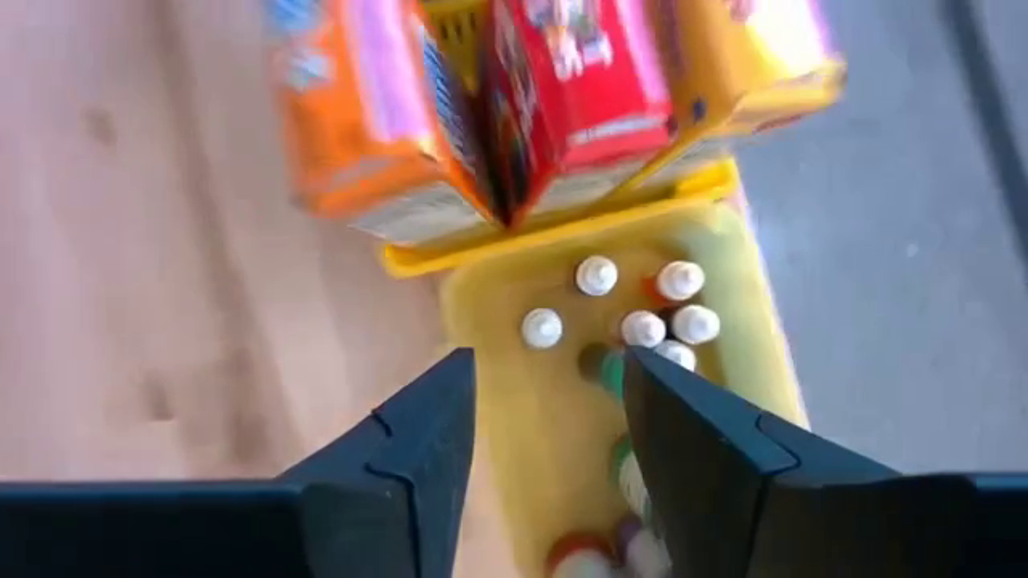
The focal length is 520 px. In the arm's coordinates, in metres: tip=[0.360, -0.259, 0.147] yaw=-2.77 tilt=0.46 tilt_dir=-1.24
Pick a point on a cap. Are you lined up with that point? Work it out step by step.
Cap: pixel (540, 326)
Spot straight below the gripper: (525, 353)
Offset right in the image ≈ 0.005 m
Offset up in the image ≈ 0.013 m
Image right, in the arm's axes = (cos(yaw), sin(yaw)) = (cos(-2.77), sin(-2.77)) = (-0.932, -0.363)
Image up, in the arm's axes = (-sin(yaw), cos(yaw)) = (0.363, -0.932)
Move = offset right × image right + offset up × image up = 0.005 × (-0.932, -0.363) + 0.013 × (0.363, -0.932) = (0.000, -0.014) m
Target = tip + move = (0.360, -0.259) + (0.000, -0.014) = (0.360, -0.273) m
Length of the move = √(0.000² + (-0.014)²) = 0.014 m
Lined up (within 0.02 m)? 0.014 < 0.02, so yes
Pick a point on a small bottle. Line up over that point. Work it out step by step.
Small bottle: pixel (598, 270)
Spot straight below the gripper: (525, 353)
Offset right in the image ≈ 0.029 m
Offset up in the image ≈ 0.037 m
Image right, in the arm's axes = (cos(yaw), sin(yaw)) = (cos(-2.77), sin(-2.77)) = (-0.932, -0.363)
Image up, in the arm's axes = (-sin(yaw), cos(yaw)) = (0.363, -0.932)
Move = offset right × image right + offset up × image up = 0.029 × (-0.932, -0.363) + 0.037 × (0.363, -0.932) = (-0.014, -0.045) m
Target = tip + move = (0.360, -0.259) + (-0.014, -0.045) = (0.346, -0.304) m
Length of the move = √((-0.014)² + (-0.045)²) = 0.047 m
Already lined up (within 0.02 m)? 0.047 ≥ 0.02, so no
